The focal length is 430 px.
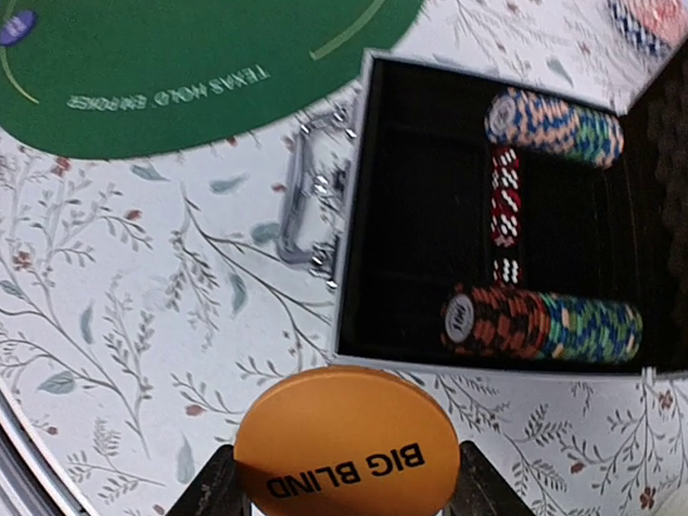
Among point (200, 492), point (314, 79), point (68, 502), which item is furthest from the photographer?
point (314, 79)

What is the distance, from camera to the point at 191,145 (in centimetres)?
27.5

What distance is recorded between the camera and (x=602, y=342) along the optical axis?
21.4 centimetres

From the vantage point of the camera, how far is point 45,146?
0.269 m

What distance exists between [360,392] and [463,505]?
0.124 feet

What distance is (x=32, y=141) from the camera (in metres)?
0.269

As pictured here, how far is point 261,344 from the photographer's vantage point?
0.805 feet

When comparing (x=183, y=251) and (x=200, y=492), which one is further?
(x=183, y=251)

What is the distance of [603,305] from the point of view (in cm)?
22.3

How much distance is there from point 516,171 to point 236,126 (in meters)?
0.193

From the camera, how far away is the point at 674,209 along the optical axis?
0.225 m

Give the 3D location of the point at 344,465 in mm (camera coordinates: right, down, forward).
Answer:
(0, 44, 83)

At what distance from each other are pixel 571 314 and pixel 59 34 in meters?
0.468

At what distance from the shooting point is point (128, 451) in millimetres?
221

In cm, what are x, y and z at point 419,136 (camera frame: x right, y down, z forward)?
(5.0, -8.0, 27.1)

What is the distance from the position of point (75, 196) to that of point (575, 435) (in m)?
0.381

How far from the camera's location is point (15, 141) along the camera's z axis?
0.886 ft

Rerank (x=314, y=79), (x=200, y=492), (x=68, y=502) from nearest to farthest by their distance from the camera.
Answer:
(x=200, y=492), (x=68, y=502), (x=314, y=79)

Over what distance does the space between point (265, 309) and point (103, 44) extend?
0.271m

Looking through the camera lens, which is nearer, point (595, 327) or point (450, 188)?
point (595, 327)

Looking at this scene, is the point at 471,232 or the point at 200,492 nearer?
the point at 200,492

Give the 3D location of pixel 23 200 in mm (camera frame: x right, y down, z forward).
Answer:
(-242, -42, 258)

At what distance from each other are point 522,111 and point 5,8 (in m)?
0.526
